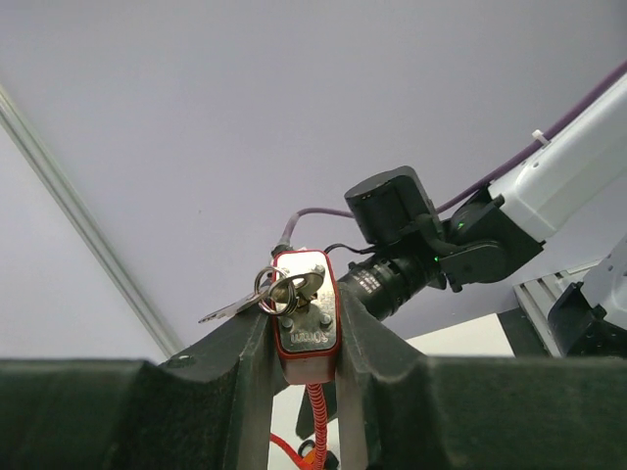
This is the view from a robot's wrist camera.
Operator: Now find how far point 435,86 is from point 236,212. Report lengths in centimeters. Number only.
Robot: 41.5
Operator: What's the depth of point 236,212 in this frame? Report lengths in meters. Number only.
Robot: 0.739
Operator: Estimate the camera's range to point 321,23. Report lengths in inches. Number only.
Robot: 23.0
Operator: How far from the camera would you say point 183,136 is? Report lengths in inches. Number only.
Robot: 27.5
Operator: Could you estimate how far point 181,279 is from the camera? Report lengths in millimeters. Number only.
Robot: 822
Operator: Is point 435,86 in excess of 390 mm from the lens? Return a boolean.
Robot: True
